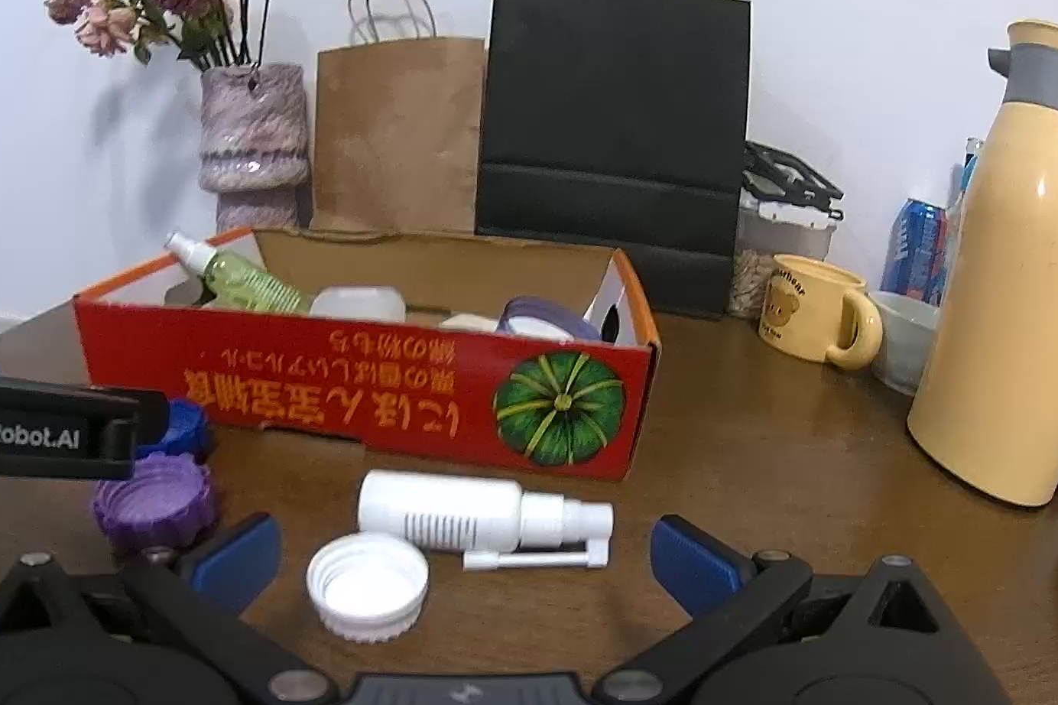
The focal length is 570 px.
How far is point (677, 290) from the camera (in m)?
0.529
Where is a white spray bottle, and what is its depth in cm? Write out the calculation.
Location: (478, 514)
Edges: (357, 514), (612, 534)
Apparent size = sqrt((612 - 357)^2 + (534 - 514)^2) = 256 px
Physical size: about 9.9 cm
Depth = focal length * physical size / apparent size = 570 * 9.9 / 256 = 22.0 cm
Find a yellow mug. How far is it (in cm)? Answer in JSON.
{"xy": [815, 318], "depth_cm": 43.0}
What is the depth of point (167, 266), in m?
0.372
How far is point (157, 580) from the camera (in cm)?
7.6
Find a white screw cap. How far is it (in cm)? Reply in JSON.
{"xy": [368, 587], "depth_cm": 18.0}
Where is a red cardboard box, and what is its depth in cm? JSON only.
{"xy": [360, 391], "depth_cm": 27.2}
